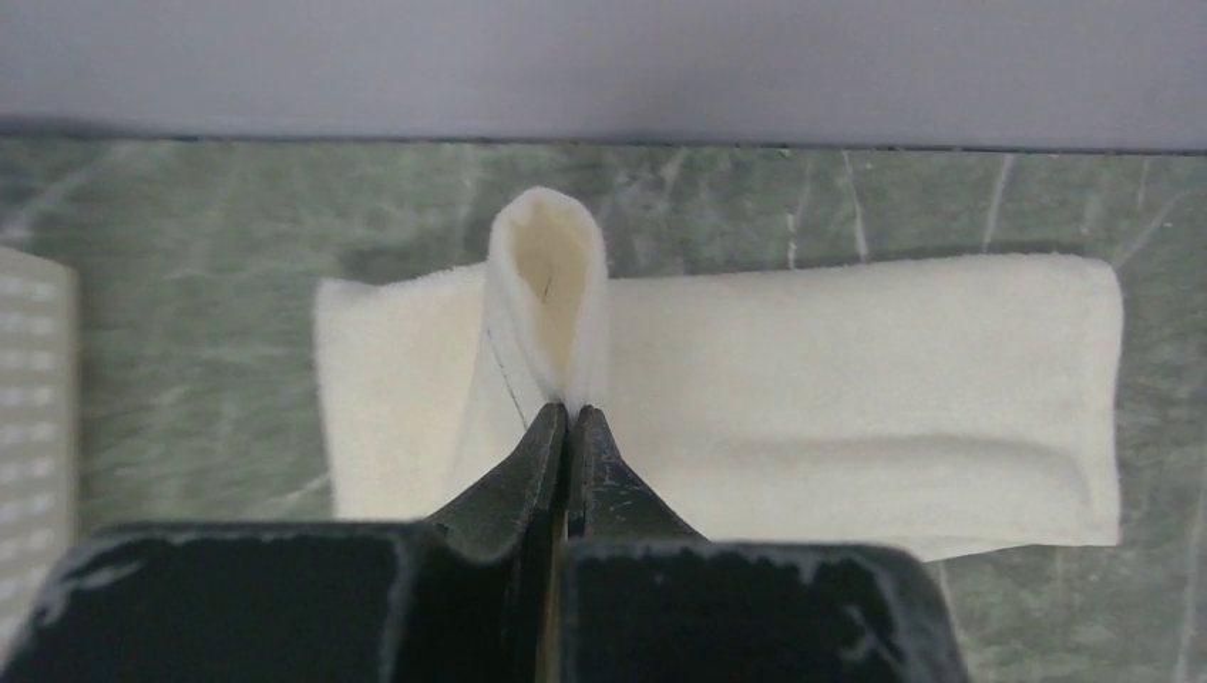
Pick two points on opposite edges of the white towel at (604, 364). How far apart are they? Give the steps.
Real span: about 40.6 cm
Edges: (317, 344), (1112, 400)
Span in pixels = sqrt((1112 - 317)^2 + (400 - 344)^2) = 797 px
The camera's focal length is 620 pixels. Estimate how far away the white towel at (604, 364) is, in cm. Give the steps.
Depth = focal length * real span / span in pixels = 620 * 40.6 / 797 = 31.6 cm
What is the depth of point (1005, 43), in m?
0.241
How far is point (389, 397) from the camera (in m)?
0.290
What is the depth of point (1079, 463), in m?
0.317
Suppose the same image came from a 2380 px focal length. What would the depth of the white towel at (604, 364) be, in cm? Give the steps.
Depth = focal length * real span / span in pixels = 2380 * 40.6 / 797 = 121.2 cm
